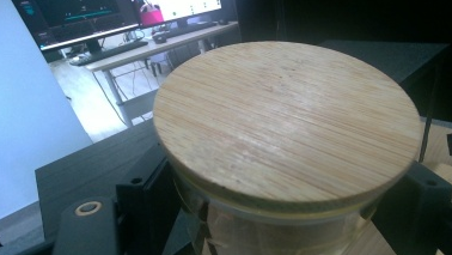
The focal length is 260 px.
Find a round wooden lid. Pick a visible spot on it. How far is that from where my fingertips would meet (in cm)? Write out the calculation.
Where the fingertips would meet: pixel (269, 153), depth ≈ 11.4 cm
Round wooden lid: pixel (288, 127), depth ≈ 6.4 cm
Ahead = object depth - fingertip depth = 6.4 - 11.4 = -5.0 cm
Right of the fingertips ≈ 0.1 cm
Down from the fingertips ≈ -1.0 cm
Straight-line distance = √(ahead² + right² + down²) = √((-5.0)² + 0.1² + (-1.0)²) = 5.1 cm
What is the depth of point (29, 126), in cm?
138.3
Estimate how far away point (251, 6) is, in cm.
147.7
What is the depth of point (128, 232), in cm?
6.9
